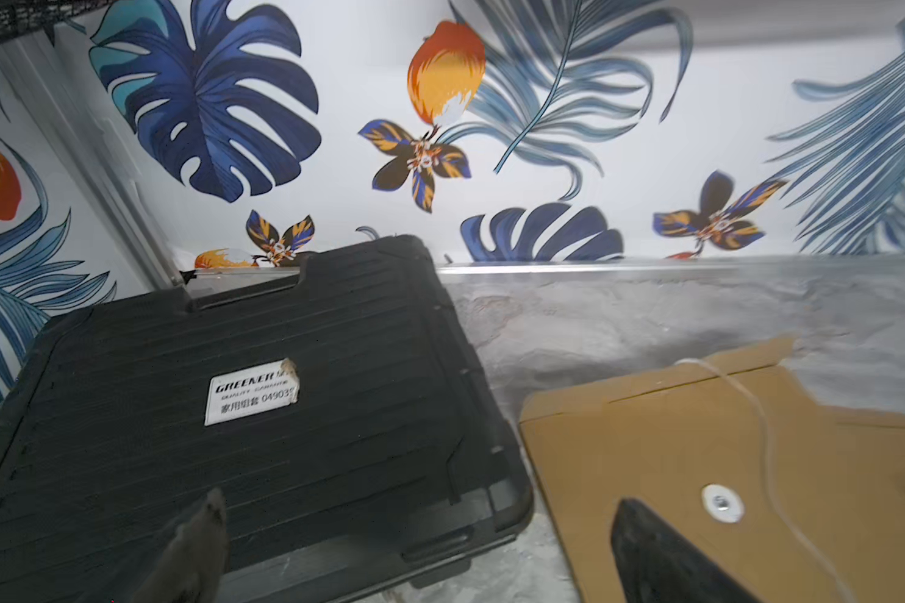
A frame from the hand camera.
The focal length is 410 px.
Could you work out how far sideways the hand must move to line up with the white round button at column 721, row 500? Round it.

The left/right gap between the gripper fingers and the white round button at column 721, row 500 measures 22 cm right.

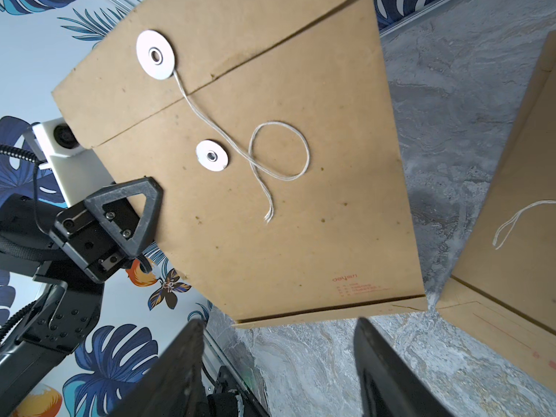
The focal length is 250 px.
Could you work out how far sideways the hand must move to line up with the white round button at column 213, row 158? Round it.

The left/right gap between the gripper fingers and the white round button at column 213, row 158 measures 5 cm left.

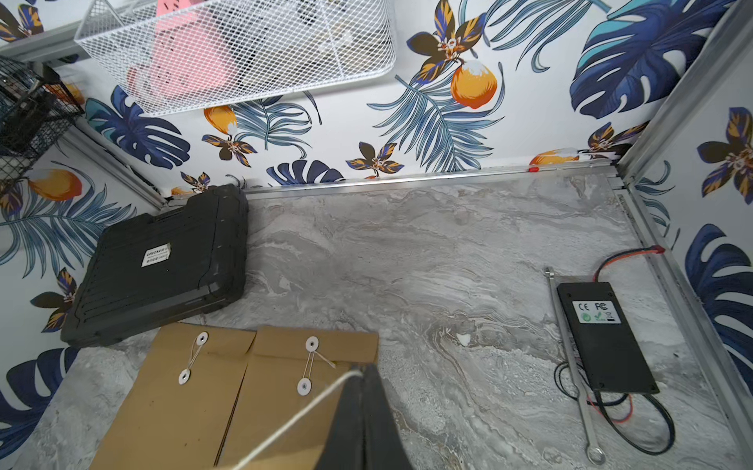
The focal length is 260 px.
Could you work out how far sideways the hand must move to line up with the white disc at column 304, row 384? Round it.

The left/right gap between the gripper fingers and the white disc at column 304, row 384 measures 11 cm left.

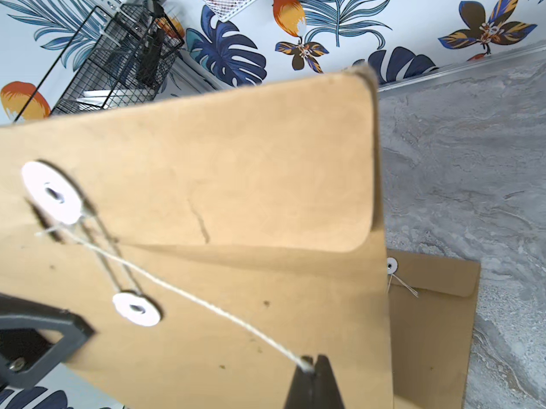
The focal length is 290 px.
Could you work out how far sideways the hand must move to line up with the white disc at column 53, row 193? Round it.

The left/right gap between the gripper fingers and the white disc at column 53, row 193 measures 10 cm left.

